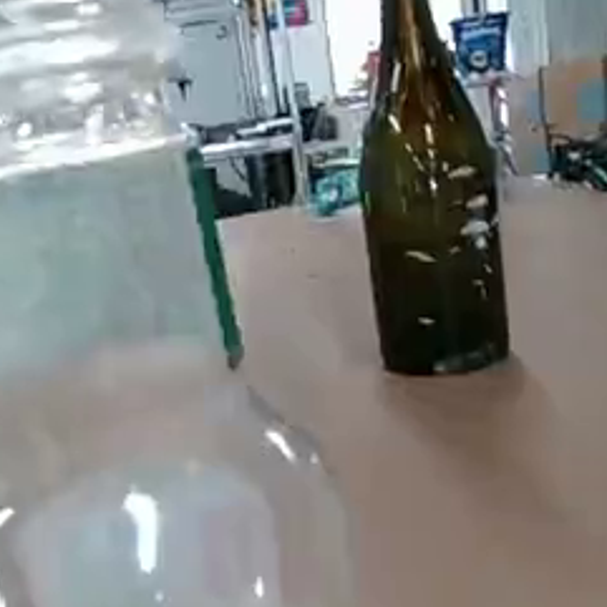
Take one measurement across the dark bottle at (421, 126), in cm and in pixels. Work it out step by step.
Physical size ≈ 6.8 cm
Edges: (366, 132), (477, 122)
Size in the image = √((477 - 366)² + (132 - 122)²) = 111 px
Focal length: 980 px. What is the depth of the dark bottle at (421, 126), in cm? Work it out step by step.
Depth = focal length × physical size / size in the image = 980 × 6.8 / 111 = 60.0 cm
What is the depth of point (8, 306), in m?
0.111
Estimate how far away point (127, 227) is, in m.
0.112
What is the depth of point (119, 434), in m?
0.116
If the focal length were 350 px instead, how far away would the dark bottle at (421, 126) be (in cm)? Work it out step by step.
Depth = focal length × physical size / size in the image = 350 × 6.8 / 111 = 21.4 cm
